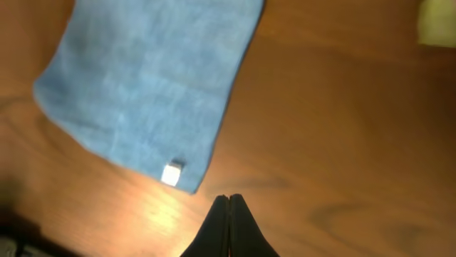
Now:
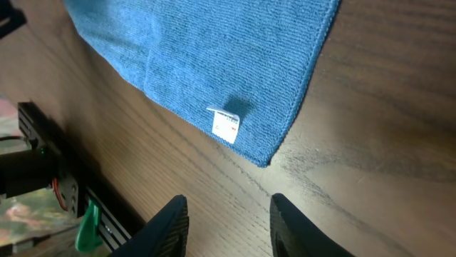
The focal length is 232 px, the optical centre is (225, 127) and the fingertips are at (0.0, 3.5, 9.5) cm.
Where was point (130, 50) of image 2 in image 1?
[97, 131]
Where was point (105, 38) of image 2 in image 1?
[76, 122]
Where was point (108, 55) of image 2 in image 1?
[77, 134]
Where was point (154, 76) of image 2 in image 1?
[120, 149]
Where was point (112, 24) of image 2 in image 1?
[83, 113]
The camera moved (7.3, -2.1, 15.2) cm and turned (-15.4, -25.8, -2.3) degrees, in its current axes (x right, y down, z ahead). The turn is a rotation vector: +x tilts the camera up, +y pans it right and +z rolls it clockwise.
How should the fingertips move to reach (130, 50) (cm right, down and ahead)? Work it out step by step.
Match in image 1: (97, 131)
Lens distortion: small
Without the rotation = (97, 131) rotated by (15.4, 25.8, 2.3) degrees = (212, 67)
Parallax in x = 212 − 130 = 82 px
Pixels from centre = 212 − 225 = -13 px
Depth = (focal length × move right − pixels from centre × move ahead) / parallax = (232 × 7.3 − (-13) × 15.2) / 82 = (1693.6 − (-197.6)) / 82 = 1891.2 / 82 = 23.1 cm
Right of the camera ≈ -9.6 cm
Down from the camera ≈ -7.7 cm
From the fingertips = (right, down, depth) − fingertips = (-9.6, -7.7, 23.1) − (0.0, 3.5, 9.5) = (-9.6, -11.2, 13.6) cm
Between the fingers? no
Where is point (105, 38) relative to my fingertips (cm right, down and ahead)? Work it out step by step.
Match in image 1: (76, 122)
Lens distortion: small
Without the rotation = (76, 122) rotated by (15.4, 25.8, 2.3) degrees = (196, 59)
Parallax in x = 196 − 105 = 91 px
Pixels from centre = 196 − 225 = -29 px
Depth = (focal length × move right − pixels from centre × move ahead) / parallax = (232 × 7.3 − (-29) × 15.2) / 91 = (1693.6 − (-440.8)) / 91 = 2134.4 / 91 = 23.5 cm
Right of the camera = (x − centre x) × depth / focal length = (105 − 225) × 23.5 / 232 = -12.2 cm
Down from the camera = (y − centre y) × depth / focal length = (38 − 127) × 23.5 / 232 = -9.0 cm
From the fingertips = (right, down, depth) − fingertips = (-12.2, -9.0, 23.5) − (0.0, 3.5, 9.5) = (-12.2, -12.5, 14.0) cm
Between the fingers? no
